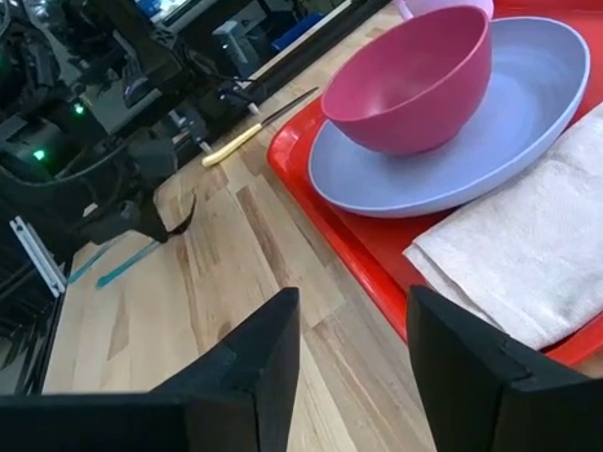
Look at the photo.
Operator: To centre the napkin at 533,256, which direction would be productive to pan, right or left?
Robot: Right
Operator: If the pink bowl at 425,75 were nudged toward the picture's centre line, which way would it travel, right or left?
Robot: Left
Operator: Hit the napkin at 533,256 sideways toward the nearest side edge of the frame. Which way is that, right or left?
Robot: Right
